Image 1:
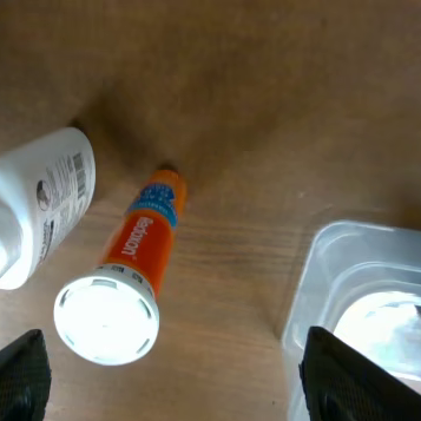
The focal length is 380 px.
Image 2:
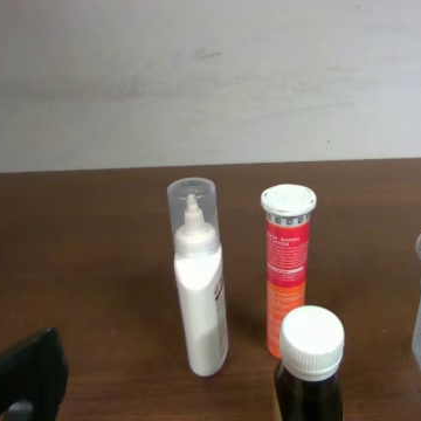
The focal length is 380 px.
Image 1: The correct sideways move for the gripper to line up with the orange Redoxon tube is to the left.
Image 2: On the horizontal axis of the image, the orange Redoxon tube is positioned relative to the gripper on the right.
